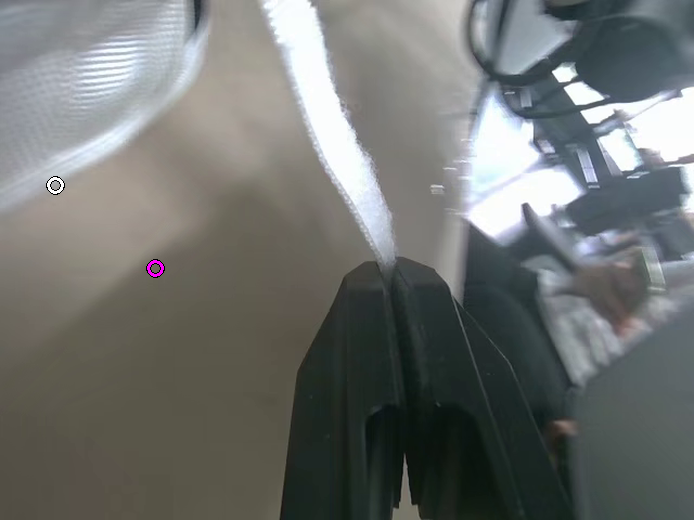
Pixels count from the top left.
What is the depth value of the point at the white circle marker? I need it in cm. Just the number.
8.9
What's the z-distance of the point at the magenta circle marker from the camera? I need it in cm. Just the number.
9.6
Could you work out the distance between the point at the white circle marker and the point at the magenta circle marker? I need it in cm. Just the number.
2.6
